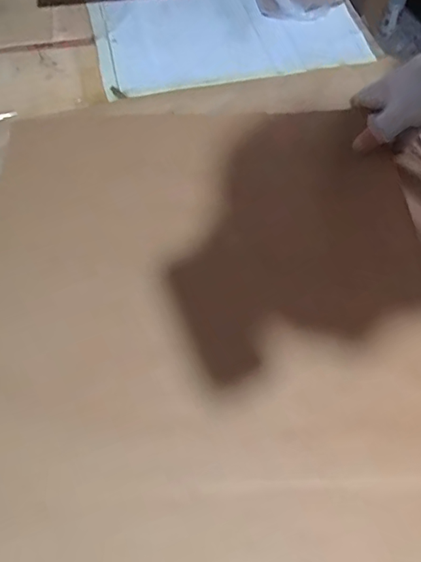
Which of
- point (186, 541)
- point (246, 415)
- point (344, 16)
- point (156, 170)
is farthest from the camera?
point (344, 16)

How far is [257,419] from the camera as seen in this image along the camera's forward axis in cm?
33.8

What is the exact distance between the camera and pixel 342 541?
291 mm

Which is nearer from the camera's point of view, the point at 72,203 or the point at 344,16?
the point at 72,203

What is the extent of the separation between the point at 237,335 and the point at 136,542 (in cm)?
15.2

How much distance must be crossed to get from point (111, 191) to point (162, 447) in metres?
0.244

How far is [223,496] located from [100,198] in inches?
10.99

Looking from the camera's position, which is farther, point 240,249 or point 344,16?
point 344,16

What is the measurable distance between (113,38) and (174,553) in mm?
605

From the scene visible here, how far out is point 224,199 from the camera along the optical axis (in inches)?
17.59

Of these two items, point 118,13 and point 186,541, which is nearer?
point 186,541

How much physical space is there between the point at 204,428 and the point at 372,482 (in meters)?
0.112

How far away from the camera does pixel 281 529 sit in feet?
0.973

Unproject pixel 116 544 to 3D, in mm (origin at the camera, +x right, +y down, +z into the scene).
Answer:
(-56, 158, 297)

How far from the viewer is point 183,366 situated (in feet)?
1.176

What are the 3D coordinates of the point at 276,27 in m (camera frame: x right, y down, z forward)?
(0.090, -0.343, 0.674)

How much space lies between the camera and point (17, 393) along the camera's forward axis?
34.7 cm

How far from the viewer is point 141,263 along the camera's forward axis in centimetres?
40.6

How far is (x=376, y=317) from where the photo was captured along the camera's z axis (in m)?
0.383

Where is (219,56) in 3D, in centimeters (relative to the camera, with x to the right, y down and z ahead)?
(1.2, -29.2, 65.2)

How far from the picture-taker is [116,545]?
11.68 inches

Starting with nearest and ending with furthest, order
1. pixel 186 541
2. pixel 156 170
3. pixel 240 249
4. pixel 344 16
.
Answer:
pixel 186 541 → pixel 240 249 → pixel 156 170 → pixel 344 16

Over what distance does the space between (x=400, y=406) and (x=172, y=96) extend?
0.435 meters
